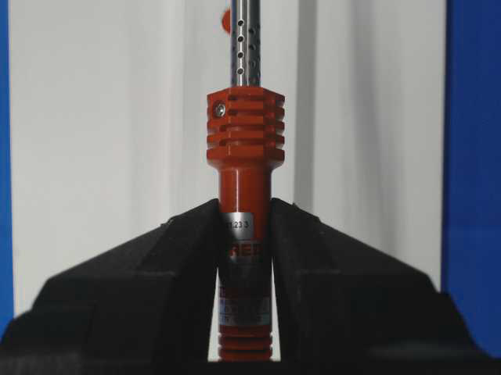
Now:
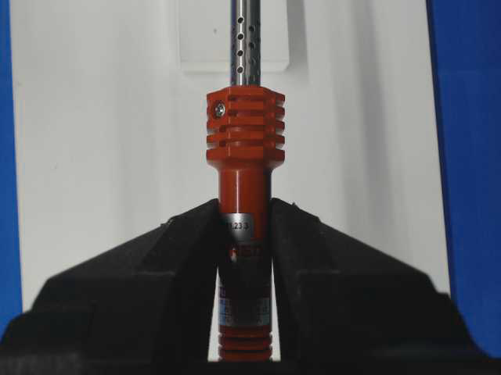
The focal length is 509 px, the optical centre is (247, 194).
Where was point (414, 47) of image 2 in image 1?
[426, 216]
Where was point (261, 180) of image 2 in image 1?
moved
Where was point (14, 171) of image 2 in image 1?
hidden
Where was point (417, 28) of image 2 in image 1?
[431, 196]
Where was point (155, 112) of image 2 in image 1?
hidden
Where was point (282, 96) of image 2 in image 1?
on the gripper
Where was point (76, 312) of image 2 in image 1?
on the gripper
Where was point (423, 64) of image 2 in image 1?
[435, 234]
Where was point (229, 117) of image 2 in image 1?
moved
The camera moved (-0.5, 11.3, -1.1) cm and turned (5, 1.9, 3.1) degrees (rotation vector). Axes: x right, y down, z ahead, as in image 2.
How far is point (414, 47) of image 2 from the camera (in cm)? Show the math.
Match in image 1: (426, 216)
Lens distortion: small
Corrected for the turn = (426, 216) rotated by (-5, -1.9, -3.1) degrees = (410, 251)
Shift in y = 251 − 47 = 204 px
Pixels from centre = 251 − 194 = 57 px
Depth = (focal length × move down − pixels from centre × move ahead) ÷ shift = (509 × 11.3 − 57 × (-1.1)) ÷ 204 = (5751.7 − (-62.7)) ÷ 204 = 5814.4 ÷ 204 = 28.5 cm
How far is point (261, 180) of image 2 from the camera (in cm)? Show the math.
Match in image 1: it moved, so can't triangulate
Depth ≈ 15.3 cm
